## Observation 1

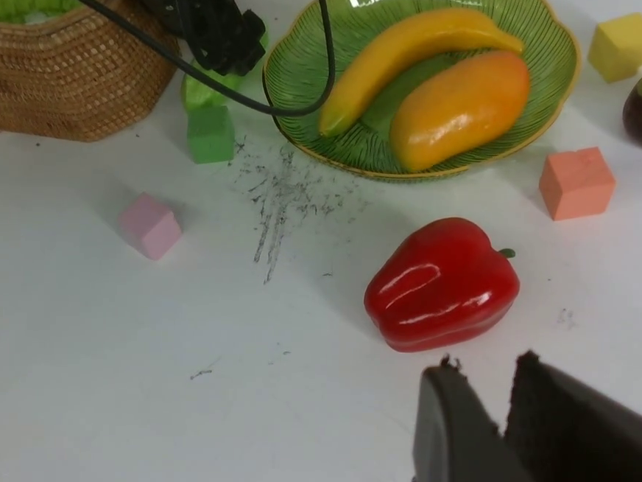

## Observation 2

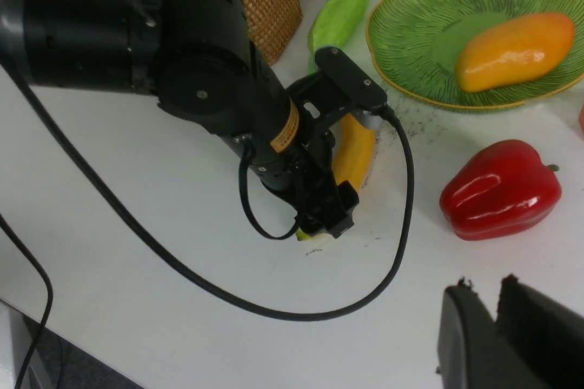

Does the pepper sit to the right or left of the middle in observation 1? Right
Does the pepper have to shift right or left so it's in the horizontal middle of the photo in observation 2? Left
